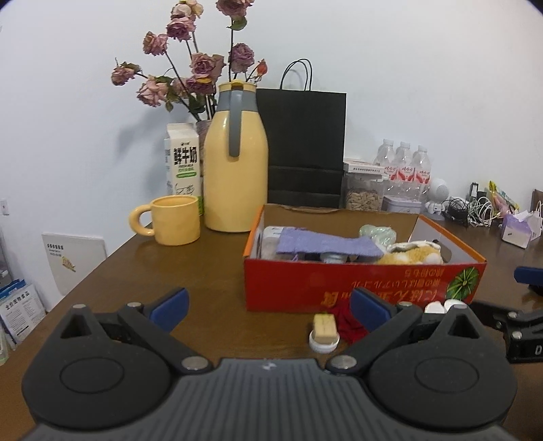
[request] Between pixel (295, 122) and the brown counter at (190, 268), which is nearer the lens?
Options: pixel (295, 122) | the brown counter at (190, 268)
[reply] the brown counter at (190, 268)
[request] Between the yellow mug at (173, 221) and pixel (297, 280), which is nearer the lens?
Options: the yellow mug at (173, 221) | pixel (297, 280)
[reply] pixel (297, 280)
[request] Between the yellow-and-white plush toy at (412, 254) and the black paper bag at (305, 146), which is nearer the lens?
Options: the black paper bag | the yellow-and-white plush toy
[reply] the yellow-and-white plush toy
[request] Between the milk carton at (182, 159) and the small tan block at (325, 326), which is nearer the lens?
Options: the milk carton | the small tan block
[reply] the small tan block
[request] Between pixel (326, 21) and pixel (121, 197), which is nearer the lens?
Options: pixel (326, 21) | pixel (121, 197)
[reply] pixel (326, 21)
[request] Between the purple cloth at (326, 246) and the yellow flask at (236, 163), which is nearer the lens?
Options: the purple cloth | the yellow flask
[reply] the purple cloth
[request] Which of pixel (158, 227) and pixel (363, 91) is at the front, depth-wise?
Options: pixel (363, 91) | pixel (158, 227)
[reply] pixel (158, 227)
[request] Could you estimate how far pixel (228, 20) is from the camera?
Options: 255 cm | 121 cm | 58 cm | 27 cm
[reply] 58 cm
